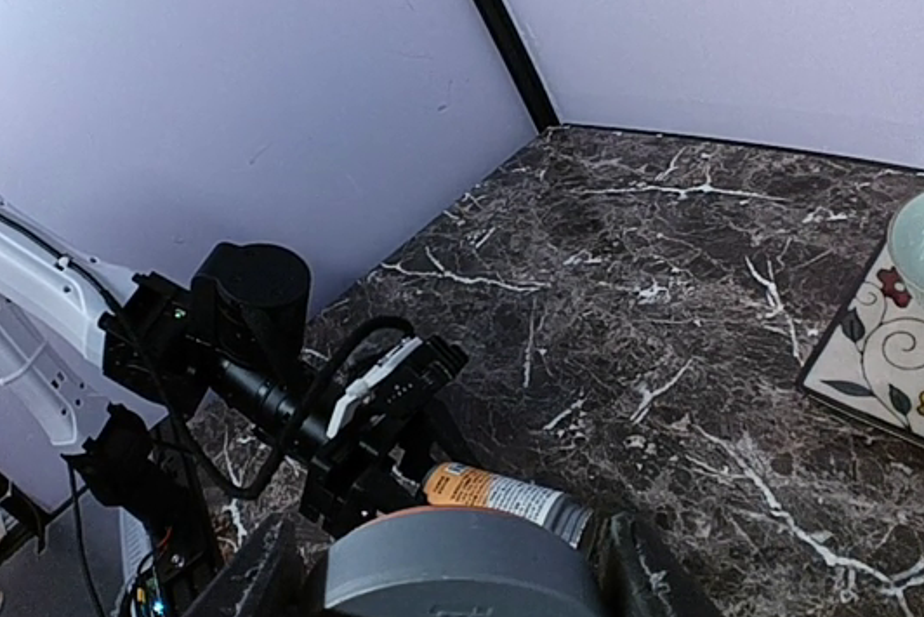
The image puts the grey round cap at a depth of 7 cm.
